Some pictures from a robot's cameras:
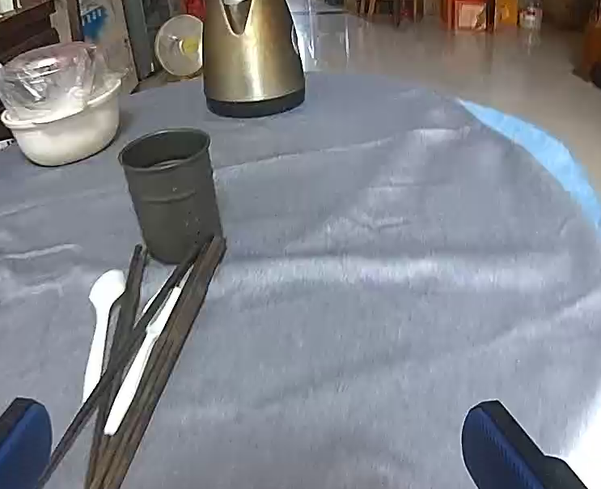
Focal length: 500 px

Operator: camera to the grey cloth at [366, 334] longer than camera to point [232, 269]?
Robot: no
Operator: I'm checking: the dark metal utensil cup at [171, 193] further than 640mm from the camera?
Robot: no
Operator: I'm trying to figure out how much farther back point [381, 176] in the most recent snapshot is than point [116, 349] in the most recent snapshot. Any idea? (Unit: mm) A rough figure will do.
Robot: 194
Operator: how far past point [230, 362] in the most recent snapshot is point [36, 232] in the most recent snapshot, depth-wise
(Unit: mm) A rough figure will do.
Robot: 149
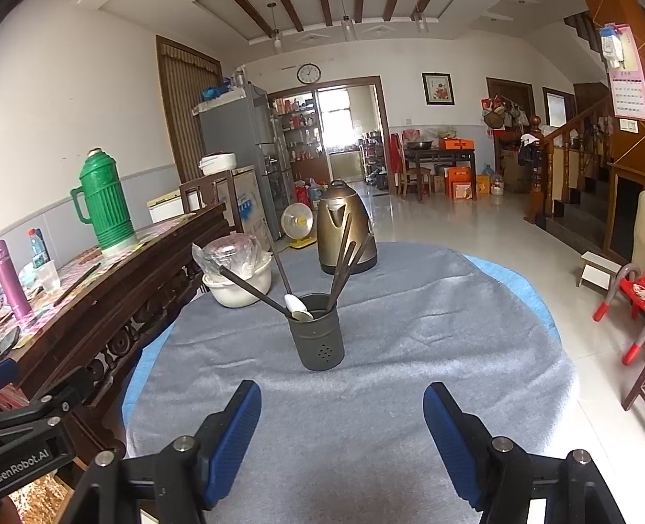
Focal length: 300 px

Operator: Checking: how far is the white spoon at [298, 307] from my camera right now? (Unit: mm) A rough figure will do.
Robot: 427
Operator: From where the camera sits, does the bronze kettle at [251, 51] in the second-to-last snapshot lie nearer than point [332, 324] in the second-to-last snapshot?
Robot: no
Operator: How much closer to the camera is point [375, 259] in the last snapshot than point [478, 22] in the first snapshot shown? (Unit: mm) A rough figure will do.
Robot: 3007
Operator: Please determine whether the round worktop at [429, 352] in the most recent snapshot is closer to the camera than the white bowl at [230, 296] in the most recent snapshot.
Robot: yes
